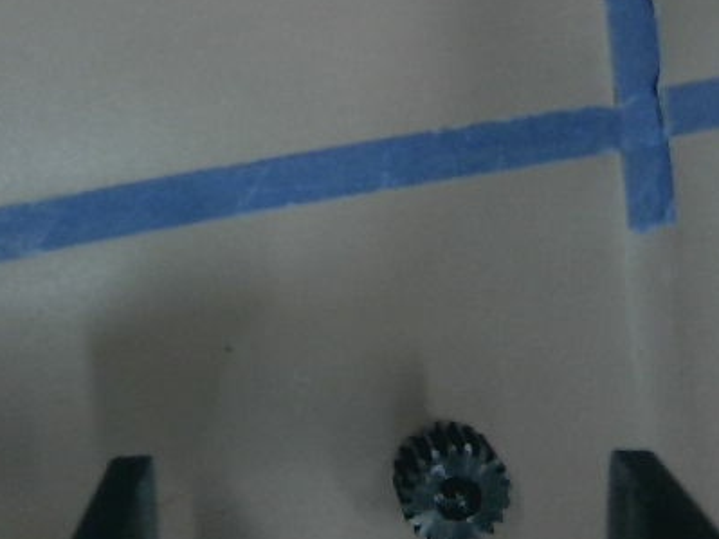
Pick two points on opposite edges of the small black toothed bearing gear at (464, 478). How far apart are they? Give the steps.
True size ≈ 2.1 cm
Edges: (403, 509), (499, 461)
Apparent size = sqrt((499 - 403)^2 + (509 - 461)^2) = 107 px
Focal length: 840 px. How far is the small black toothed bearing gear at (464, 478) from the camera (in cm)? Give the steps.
Distance = focal length * true size / apparent size = 840 * 2.1 / 107 = 16.5 cm
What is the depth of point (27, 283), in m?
0.160
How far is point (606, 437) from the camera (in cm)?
17.4
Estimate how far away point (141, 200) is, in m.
0.160
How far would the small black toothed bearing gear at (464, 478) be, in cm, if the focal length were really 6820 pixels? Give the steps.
Distance = focal length * true size / apparent size = 6820 * 2.1 / 107 = 133.9 cm
